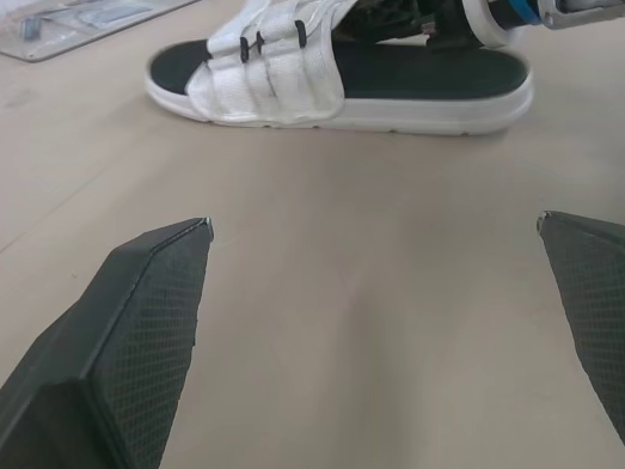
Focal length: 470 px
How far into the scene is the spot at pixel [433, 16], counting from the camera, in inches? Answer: approx. 10.9 inches
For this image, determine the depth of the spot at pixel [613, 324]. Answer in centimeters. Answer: approx. 7.3 centimeters
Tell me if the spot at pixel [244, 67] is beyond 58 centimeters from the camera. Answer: no
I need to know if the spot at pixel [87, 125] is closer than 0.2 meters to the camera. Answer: no
